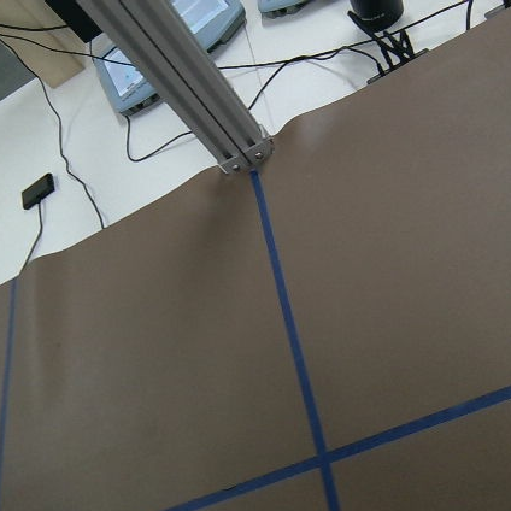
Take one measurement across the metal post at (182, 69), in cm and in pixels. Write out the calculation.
Actual size ≈ 6.3 cm
Opposite edges: (158, 91), (204, 51)
Size in the image = sqrt((204 - 158)^2 + (91 - 51)^2) = 61 px
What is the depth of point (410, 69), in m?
0.639
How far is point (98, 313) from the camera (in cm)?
69.6
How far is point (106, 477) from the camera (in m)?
0.586
